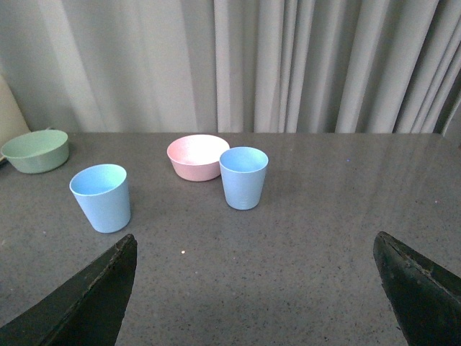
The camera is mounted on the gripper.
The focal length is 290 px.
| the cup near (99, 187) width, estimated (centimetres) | 7.0 |
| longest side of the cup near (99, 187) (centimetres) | 10.2 |
